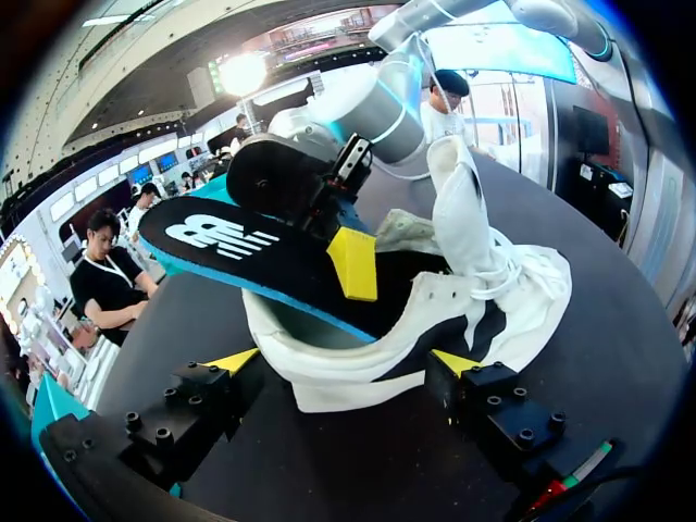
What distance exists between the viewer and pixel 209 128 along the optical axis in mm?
5016

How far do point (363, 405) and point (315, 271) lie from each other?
0.113 metres

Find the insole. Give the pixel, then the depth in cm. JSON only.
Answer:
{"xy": [235, 244], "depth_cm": 10.3}

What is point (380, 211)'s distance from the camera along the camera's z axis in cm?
42.8

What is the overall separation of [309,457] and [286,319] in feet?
0.388

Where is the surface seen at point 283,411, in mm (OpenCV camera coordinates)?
(-56, 130, 171)

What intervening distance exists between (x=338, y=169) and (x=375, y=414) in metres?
0.196

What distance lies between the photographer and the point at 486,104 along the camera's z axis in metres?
2.545

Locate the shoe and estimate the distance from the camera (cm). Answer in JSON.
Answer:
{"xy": [458, 294], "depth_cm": 11.5}

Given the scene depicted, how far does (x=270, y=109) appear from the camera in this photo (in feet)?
16.398

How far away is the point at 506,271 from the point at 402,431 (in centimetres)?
13.5

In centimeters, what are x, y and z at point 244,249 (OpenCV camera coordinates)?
(-4.9, -0.8, 10.4)

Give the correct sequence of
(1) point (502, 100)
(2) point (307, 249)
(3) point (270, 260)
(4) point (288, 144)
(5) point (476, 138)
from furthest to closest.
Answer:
1. (1) point (502, 100)
2. (5) point (476, 138)
3. (4) point (288, 144)
4. (2) point (307, 249)
5. (3) point (270, 260)

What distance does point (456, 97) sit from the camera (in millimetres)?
944

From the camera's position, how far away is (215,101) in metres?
4.598

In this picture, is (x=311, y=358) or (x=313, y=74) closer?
(x=311, y=358)

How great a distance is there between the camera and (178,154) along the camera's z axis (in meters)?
4.974

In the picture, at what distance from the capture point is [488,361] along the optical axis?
128mm
